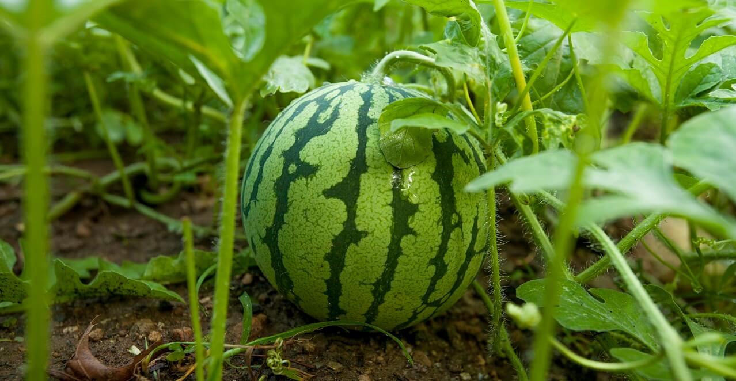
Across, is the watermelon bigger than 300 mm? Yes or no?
no

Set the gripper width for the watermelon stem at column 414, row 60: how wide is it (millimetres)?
9

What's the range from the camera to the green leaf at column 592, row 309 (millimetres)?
596

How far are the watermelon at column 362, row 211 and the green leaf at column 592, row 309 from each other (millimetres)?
181

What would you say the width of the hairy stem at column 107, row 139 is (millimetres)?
7

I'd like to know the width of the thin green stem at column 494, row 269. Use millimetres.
7

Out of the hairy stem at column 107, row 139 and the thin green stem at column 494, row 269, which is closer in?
thin green stem

